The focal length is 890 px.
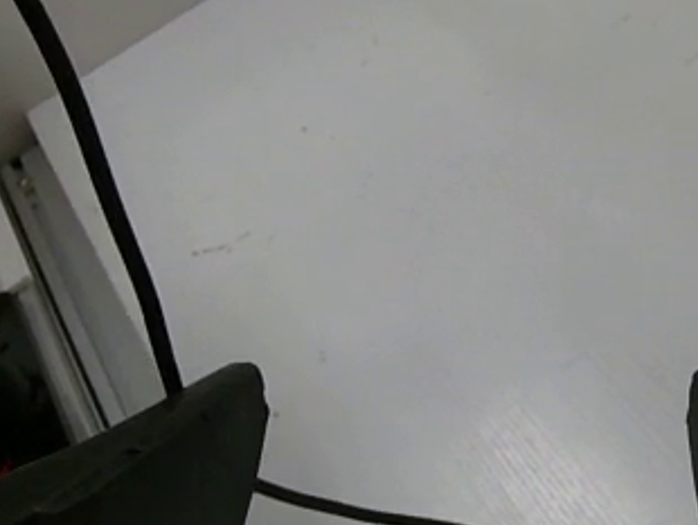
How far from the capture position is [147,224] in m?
0.625

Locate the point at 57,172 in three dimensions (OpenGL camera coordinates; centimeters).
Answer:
(-21.1, 6.6, -69.8)

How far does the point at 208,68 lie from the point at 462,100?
0.732 feet

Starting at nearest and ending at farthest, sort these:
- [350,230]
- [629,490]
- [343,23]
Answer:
[629,490] < [350,230] < [343,23]

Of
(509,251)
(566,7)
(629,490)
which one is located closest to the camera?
(629,490)

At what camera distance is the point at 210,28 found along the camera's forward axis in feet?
2.433

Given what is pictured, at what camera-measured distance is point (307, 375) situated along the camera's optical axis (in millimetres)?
498

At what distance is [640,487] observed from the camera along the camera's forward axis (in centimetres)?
38.6

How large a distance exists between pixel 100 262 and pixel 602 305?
0.342m

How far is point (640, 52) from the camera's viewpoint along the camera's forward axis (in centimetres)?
55.0

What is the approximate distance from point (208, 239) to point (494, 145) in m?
0.194

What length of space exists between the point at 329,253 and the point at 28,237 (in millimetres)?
247

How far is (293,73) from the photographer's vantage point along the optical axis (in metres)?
0.666

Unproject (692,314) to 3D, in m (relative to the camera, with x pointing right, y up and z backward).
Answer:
(0.173, -0.026, -0.427)

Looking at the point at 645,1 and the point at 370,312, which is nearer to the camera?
the point at 370,312

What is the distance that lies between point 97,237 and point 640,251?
1.213 ft

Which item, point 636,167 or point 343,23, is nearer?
point 636,167

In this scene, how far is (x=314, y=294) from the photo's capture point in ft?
1.745

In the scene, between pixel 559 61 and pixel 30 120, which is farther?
pixel 30 120

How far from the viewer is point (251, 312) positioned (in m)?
0.542

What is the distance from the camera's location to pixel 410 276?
51.1 cm

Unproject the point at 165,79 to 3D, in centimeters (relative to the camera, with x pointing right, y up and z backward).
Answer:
(-13.8, 14.1, -72.0)

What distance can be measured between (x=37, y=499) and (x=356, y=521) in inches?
14.07
